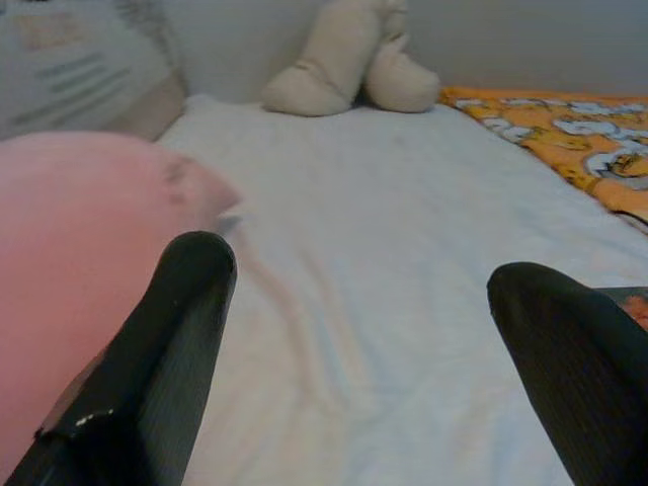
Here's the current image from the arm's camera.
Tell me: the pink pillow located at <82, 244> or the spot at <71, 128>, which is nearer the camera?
The pink pillow located at <82, 244>.
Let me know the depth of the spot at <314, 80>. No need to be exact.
1.10 m.
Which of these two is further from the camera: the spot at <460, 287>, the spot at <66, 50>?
The spot at <66, 50>.
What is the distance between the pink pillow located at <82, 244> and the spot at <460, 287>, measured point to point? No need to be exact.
0.35 m.
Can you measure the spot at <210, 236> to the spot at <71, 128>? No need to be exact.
0.64 m.
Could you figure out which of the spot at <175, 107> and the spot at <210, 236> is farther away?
The spot at <175, 107>.
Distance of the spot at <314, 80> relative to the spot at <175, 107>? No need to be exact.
0.36 m.
